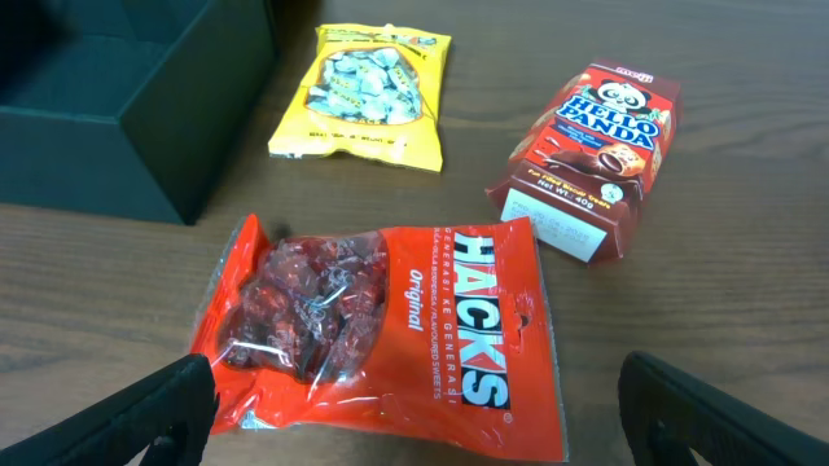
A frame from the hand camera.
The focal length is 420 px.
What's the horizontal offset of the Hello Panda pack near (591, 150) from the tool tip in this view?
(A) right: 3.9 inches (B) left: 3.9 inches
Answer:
(A)
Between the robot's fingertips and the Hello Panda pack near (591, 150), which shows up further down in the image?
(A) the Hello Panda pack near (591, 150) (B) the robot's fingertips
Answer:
(B)
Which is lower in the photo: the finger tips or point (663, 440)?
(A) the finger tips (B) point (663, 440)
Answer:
(B)
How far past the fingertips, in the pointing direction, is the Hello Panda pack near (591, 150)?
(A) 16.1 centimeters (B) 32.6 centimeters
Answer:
(A)
